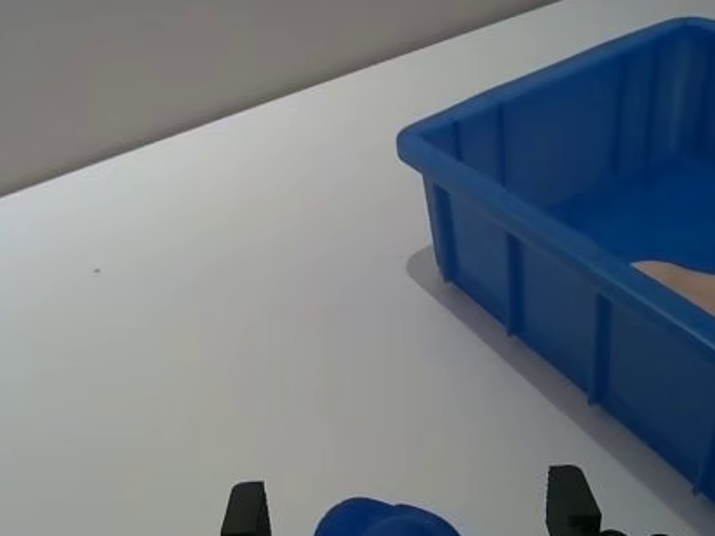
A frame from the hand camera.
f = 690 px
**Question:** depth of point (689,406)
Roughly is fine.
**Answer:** 0.20 metres

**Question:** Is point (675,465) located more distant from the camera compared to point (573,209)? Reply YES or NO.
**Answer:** NO

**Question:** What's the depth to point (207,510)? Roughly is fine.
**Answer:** 0.25 metres

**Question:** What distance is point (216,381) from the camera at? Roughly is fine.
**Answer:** 0.30 metres

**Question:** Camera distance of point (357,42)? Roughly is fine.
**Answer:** 0.54 metres

